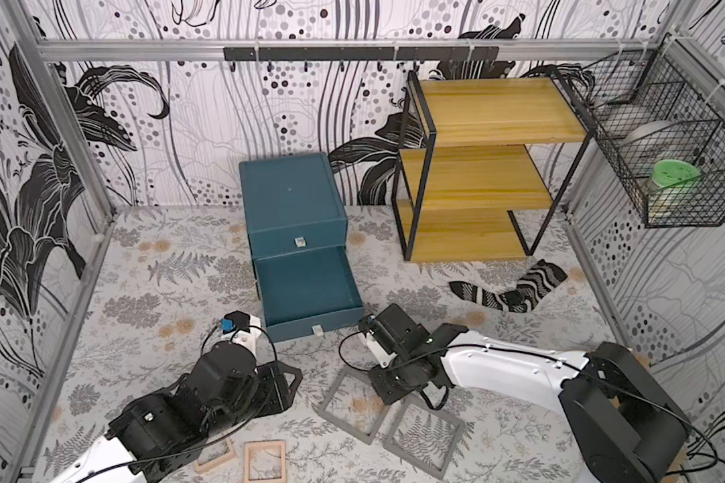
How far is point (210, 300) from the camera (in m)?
1.063
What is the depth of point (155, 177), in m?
1.204
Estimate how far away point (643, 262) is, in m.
1.022
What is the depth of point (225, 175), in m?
1.195
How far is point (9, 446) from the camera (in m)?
0.902
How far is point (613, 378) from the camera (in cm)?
52.0
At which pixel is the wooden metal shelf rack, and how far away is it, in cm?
(484, 167), 108.4 cm
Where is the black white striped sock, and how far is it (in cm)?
(541, 275), 107.3 cm
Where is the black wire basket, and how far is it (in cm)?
(677, 146), 91.0 cm
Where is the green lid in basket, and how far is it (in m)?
(665, 173), 0.809 m
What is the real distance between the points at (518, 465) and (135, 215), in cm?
100.3
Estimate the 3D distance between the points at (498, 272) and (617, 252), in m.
0.270
